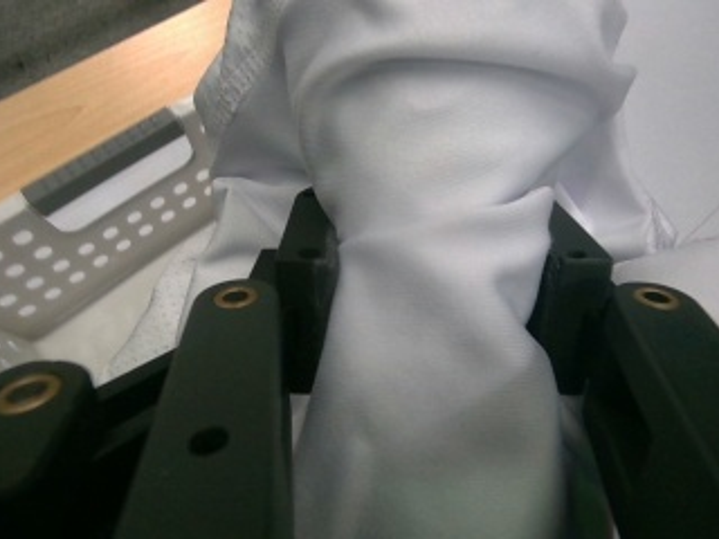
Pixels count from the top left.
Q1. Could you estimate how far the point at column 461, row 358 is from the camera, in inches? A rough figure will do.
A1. 3 in

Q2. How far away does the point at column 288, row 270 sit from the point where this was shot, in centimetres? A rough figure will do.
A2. 8 cm

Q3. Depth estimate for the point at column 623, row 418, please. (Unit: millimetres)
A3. 74 mm

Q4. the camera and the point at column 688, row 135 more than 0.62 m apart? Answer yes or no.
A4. no

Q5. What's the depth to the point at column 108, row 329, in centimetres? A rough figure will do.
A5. 30 cm

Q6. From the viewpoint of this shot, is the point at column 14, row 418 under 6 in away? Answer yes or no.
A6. yes

